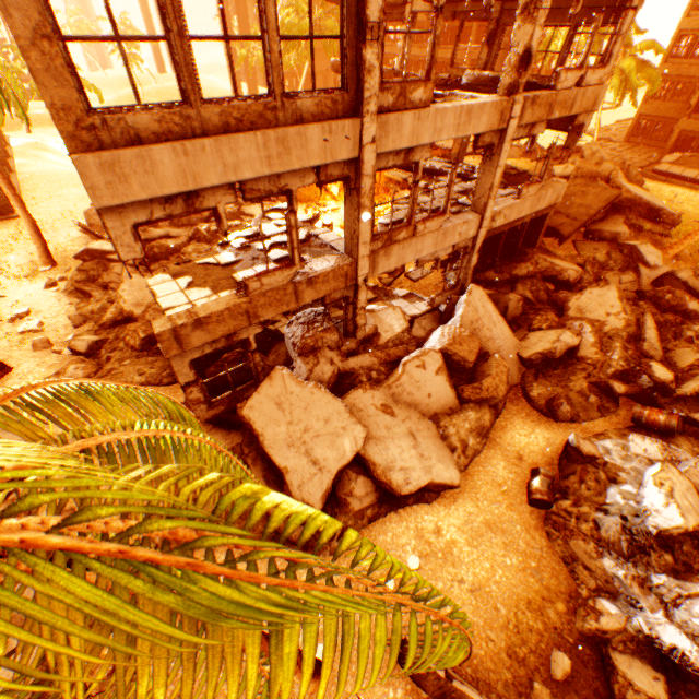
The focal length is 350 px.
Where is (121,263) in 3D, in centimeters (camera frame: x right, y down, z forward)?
(-940, -354, 1443)

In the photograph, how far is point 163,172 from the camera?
5.27 metres

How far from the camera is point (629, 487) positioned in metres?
7.69

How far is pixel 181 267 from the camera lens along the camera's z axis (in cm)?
865

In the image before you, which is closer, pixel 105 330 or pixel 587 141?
pixel 105 330

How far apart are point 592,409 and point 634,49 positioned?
2773cm

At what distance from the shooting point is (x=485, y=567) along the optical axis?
23.9 ft

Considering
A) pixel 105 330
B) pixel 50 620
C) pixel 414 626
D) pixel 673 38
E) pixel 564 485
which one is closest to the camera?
pixel 50 620

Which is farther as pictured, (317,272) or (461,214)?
(461,214)

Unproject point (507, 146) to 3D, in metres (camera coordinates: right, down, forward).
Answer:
(4.42, -5.68, 9.80)

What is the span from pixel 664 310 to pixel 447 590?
11.5m

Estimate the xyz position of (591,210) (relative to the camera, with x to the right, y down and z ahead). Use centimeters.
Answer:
(1097, -631, 1584)

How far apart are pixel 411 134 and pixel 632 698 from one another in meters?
11.3

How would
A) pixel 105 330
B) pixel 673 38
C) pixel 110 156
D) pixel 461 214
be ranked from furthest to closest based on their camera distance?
pixel 673 38 → pixel 105 330 → pixel 461 214 → pixel 110 156

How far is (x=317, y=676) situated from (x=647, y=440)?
29.5 feet

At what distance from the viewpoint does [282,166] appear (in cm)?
633

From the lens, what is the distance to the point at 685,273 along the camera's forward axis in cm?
1226

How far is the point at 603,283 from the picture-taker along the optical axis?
44.6ft

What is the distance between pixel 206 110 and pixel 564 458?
34.8 ft

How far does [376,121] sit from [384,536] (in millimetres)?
8737

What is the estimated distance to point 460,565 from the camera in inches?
288

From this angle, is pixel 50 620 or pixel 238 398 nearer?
pixel 50 620

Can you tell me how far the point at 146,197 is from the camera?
5324 mm
